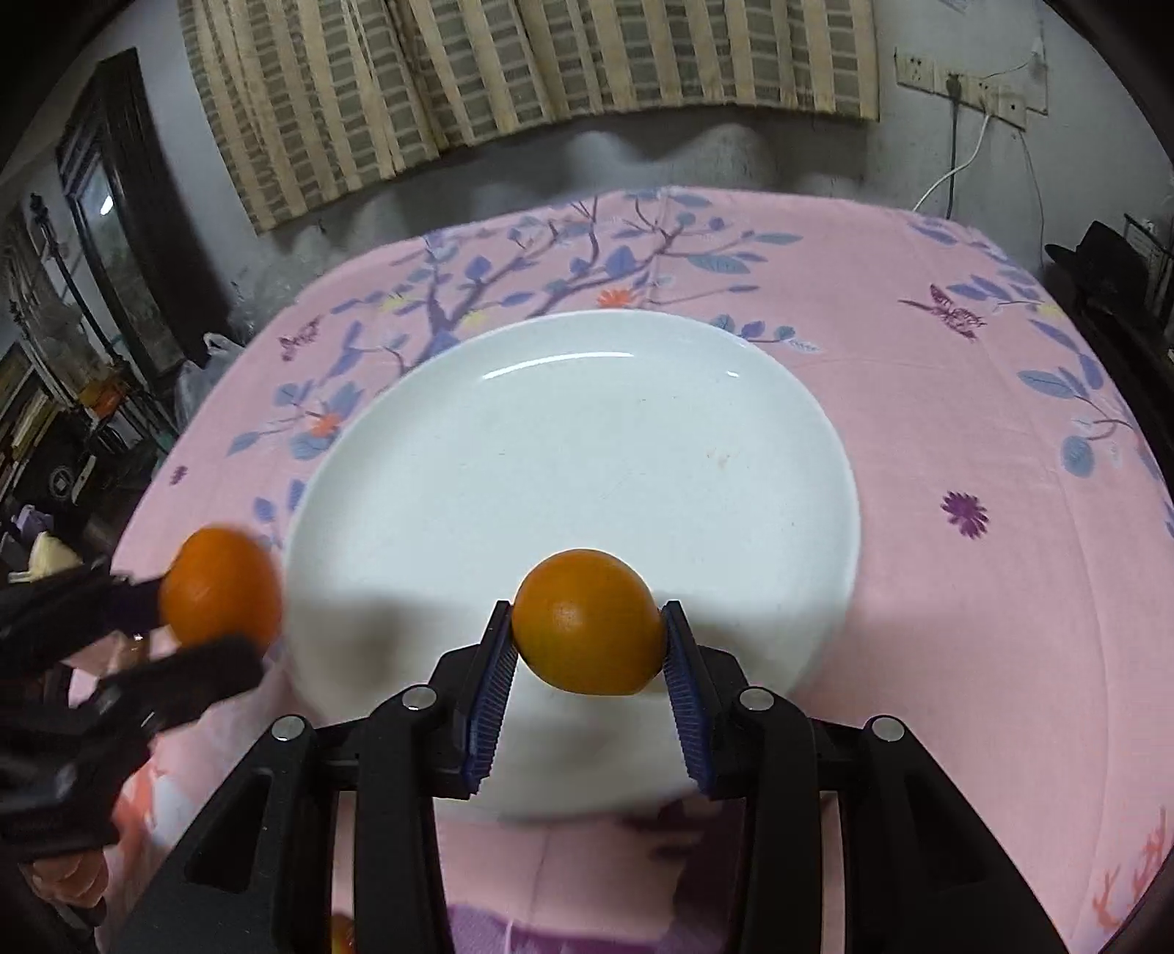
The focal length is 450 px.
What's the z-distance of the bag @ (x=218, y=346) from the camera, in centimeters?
82.0 centimeters
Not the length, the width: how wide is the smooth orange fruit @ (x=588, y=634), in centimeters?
3.5 centimeters
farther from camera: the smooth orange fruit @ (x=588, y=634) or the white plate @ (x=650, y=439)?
the white plate
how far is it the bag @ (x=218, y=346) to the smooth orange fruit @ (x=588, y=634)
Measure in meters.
1.275 meters
